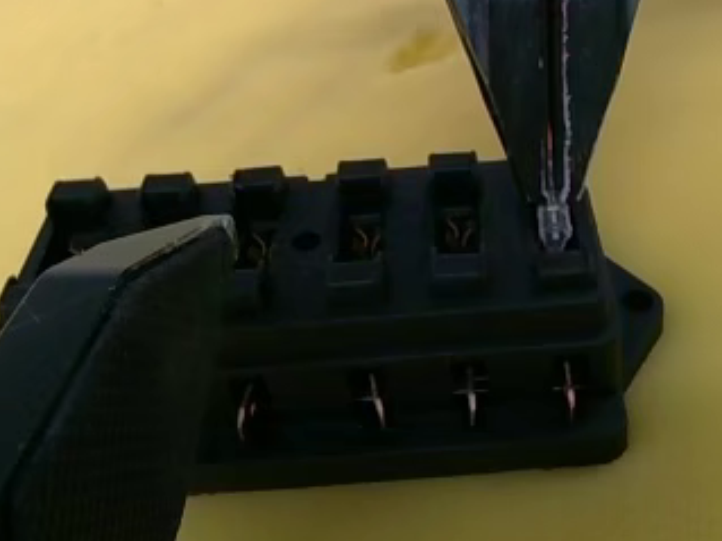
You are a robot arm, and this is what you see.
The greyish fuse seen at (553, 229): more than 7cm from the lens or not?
yes
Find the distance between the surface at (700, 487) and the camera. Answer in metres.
0.118m from the camera.
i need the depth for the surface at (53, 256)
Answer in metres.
Roughly 0.151m from the viewpoint.
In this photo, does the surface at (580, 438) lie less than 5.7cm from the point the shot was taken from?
no
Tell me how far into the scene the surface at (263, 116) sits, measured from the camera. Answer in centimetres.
The camera is 21.4cm from the surface at (263, 116).
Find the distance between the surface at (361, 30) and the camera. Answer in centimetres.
I'd say 23.1cm.
